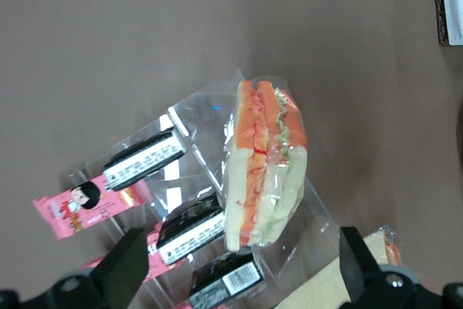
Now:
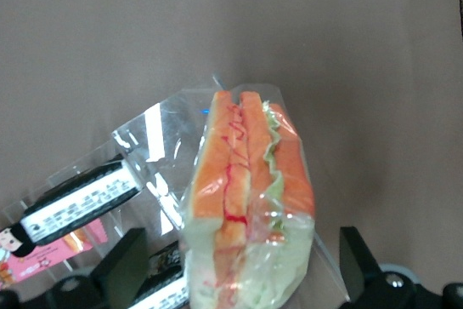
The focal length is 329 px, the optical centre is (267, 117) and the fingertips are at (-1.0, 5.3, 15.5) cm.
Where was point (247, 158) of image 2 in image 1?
[265, 121]
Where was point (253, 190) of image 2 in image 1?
[270, 136]
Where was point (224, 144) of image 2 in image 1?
[250, 112]
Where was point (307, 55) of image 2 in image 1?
[308, 54]
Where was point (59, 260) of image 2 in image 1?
[116, 212]
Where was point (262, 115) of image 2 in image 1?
[274, 96]
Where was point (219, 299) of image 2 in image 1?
[246, 216]
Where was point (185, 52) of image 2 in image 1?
[209, 52]
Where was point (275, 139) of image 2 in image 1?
[283, 110]
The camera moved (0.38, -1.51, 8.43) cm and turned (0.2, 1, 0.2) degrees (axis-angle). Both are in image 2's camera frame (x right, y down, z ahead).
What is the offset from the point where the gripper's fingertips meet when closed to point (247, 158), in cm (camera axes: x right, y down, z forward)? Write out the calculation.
Same point in image 1: (265, 121)
Lens distortion: small
Without the rotation = (265, 121) rotated by (-0.2, -1, -0.2) degrees = (259, 122)
Parallax in y = 122 - 158 = -36 px
Pixels from centre = 122 - 117 = 5 px
Depth = (focal length × move down - pixels from centre × move ahead) / parallax = (329 × (-1.51) - 5 × 8.43) / (-36) = (-496.79 - 42.15) / (-36) = -538.94 / (-36) = 15.0 cm
Right of the camera = (x - centre x) × depth / focal length = (247 - 267) × 15.0 / 329 = -0.9 cm
Down from the camera = (y - centre y) × depth / focal length = (158 - 117) × 15.0 / 329 = 1.9 cm
Offset = (right, down, depth) - fingertips = (-0.9, 1.9, 15.0) - (-1.0, 5.3, 15.5) = (0.1, -3.4, -0.5) cm
Would the fingertips close on that exact spot? no
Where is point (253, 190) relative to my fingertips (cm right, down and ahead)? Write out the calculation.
Same point in image 1: (270, 136)
Lens distortion: small
Without the rotation = (270, 136) rotated by (-0.2, -1, -0.2) degrees = (264, 137)
Parallax in y = 137 - 190 = -53 px
Pixels from centre = 137 - 117 = 20 px
Depth = (focal length × move down - pixels from centre × move ahead) / parallax = (329 × (-1.51) - 20 × 8.43) / (-53) = (-496.79 - 168.6) / (-53) = -665.39 / (-53) = 12.6 cm
Right of the camera = (x - centre x) × depth / focal length = (253 - 267) × 12.6 / 329 = -0.5 cm
Down from the camera = (y - centre y) × depth / focal length = (190 - 117) × 12.6 / 329 = 2.8 cm
Offset = (right, down, depth) - fingertips = (-0.5, 2.8, 12.6) - (-1.0, 5.3, 15.5) = (0.5, -2.5, -2.9) cm
Would the fingertips close on that exact spot? no
